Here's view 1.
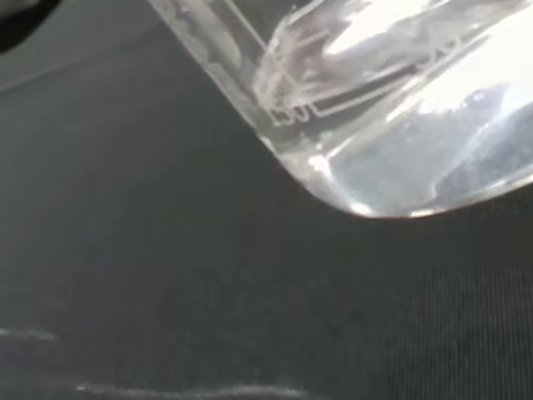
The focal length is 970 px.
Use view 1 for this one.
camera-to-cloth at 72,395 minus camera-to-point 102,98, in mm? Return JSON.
{"result_mm": -172}
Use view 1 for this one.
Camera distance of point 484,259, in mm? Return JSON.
{"result_mm": 168}
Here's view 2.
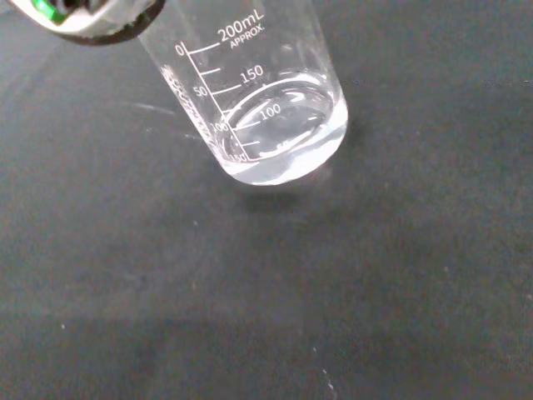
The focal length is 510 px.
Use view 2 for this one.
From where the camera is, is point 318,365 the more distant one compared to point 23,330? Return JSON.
{"result": false}
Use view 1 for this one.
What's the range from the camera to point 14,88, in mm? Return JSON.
{"result_mm": 452}
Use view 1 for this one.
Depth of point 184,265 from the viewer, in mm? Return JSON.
{"result_mm": 217}
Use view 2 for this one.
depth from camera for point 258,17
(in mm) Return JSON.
{"result_mm": 175}
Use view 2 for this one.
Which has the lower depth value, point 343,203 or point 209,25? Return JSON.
{"result": "point 209,25"}
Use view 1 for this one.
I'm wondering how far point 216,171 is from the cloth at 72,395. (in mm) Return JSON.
{"result_mm": 79}
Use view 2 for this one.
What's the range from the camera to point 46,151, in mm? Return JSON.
{"result_mm": 322}
